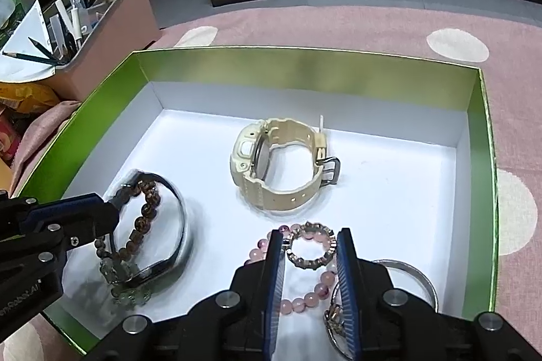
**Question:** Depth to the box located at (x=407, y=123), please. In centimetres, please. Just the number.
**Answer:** 21.3

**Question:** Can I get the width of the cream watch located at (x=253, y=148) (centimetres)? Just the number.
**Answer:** 6.4

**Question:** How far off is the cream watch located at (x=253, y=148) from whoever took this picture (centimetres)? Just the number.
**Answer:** 18.9

